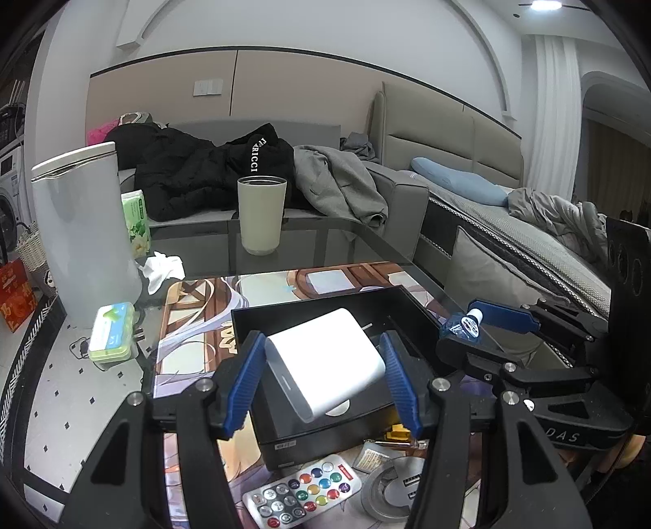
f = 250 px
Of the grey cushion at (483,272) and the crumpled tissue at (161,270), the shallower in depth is the crumpled tissue.
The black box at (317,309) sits 23.1 cm from the camera.
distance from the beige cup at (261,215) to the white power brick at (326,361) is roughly 34.1 cm
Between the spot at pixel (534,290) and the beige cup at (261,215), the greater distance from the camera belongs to the spot at pixel (534,290).
